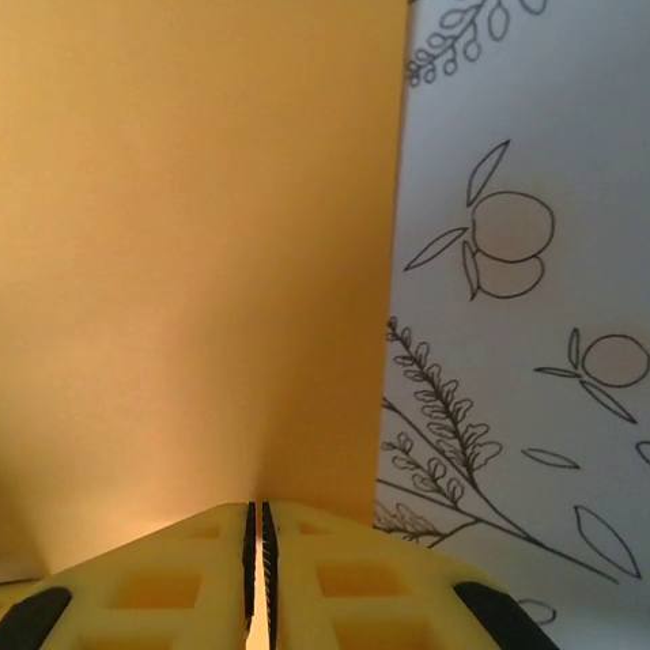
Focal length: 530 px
Counting only the direction the gripper points, the orange paper sheet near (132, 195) is ahead of the jaw tips by 0.6 inches.
With the gripper as reference, the orange paper sheet sits to the left.
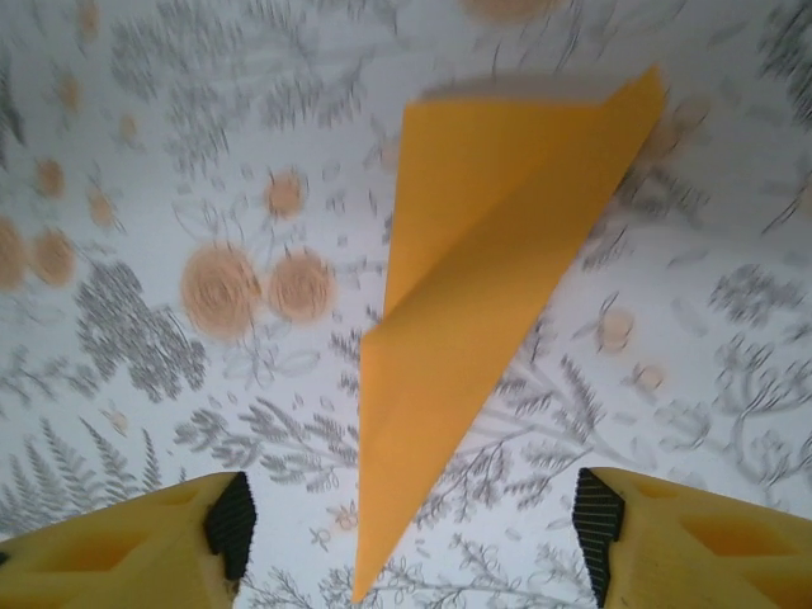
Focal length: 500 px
Counting only the direction the gripper points, the orange paper sheet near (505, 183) is ahead of the jaw tips by 4.0 inches.
With the gripper as reference, the orange paper sheet sits to the right.
